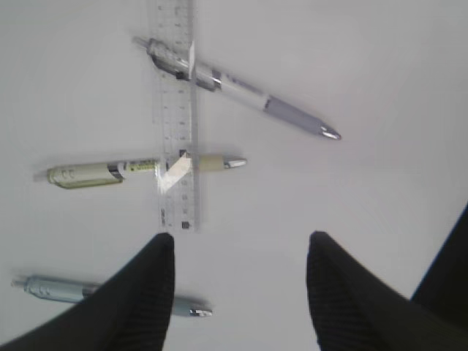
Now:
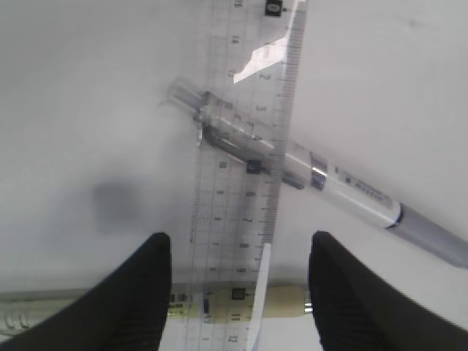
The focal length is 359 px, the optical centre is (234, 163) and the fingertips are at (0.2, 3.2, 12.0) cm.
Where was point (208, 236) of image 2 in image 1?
[162, 118]
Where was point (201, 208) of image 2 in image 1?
[156, 102]
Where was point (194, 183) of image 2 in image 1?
[151, 89]
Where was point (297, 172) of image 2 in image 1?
[205, 79]
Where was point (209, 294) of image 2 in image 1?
[167, 154]
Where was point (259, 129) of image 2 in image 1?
[179, 54]
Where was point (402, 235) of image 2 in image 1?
[274, 114]
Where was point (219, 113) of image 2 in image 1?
[158, 47]
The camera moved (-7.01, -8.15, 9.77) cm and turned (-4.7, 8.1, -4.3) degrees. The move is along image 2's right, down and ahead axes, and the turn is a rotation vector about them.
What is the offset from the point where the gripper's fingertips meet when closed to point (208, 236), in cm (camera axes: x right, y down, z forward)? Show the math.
In image 1: (162, 118)
Lens distortion: small
With the camera's turn undone = (162, 118) rotated by (4.7, -8.1, 4.3) degrees = (111, 78)
Parallax in y = 78 - 236 = -158 px
Pixels from centre = 78 - 163 = -85 px
Depth = (focal length × move down - pixels from centre × move ahead) / parallax = (359 × (-8.15) - (-85) × 9.77) / (-158) = (-2925.85 - (-830.45)) / (-158) = -2095.4 / (-158) = 13.3 cm
Right of the camera = (x - centre x) × depth / focal length = (208 - 234) × 13.3 / 359 = -1.0 cm
Down from the camera = (y - centre y) × depth / focal length = (236 - 163) × 13.3 / 359 = 2.7 cm
Offset = (right, down, depth) - fingertips = (-1.0, 2.7, 13.3) - (0.2, 3.2, 12.0) = (-1.2, -0.5, 1.3) cm
Is that point where the fingertips would close? maybe
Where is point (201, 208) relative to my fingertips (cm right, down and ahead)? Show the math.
In image 1: (156, 102)
Lens distortion: small
With the camera's turn undone = (156, 102) rotated by (4.7, -8.1, 4.3) degrees = (105, 60)
Parallax in y = 60 - 208 = -148 px
Pixels from centre = 60 - 163 = -103 px
Depth = (focal length × move down - pixels from centre × move ahead) / parallax = (359 × (-8.15) - (-103) × 9.77) / (-148) = (-2925.85 - (-1006.31)) / (-148) = -1919.54 / (-148) = 13.0 cm
Right of the camera = (x - centre x) × depth / focal length = (201 - 234) × 13.0 / 359 = -1.2 cm
Down from the camera = (y - centre y) × depth / focal length = (208 - 163) × 13.0 / 359 = 1.6 cm
Offset = (right, down, depth) - fingertips = (-1.2, 1.6, 13.0) - (0.2, 3.2, 12.0) = (-1.4, -1.6, 1.0) cm
Is that point where the fingertips would close? maybe
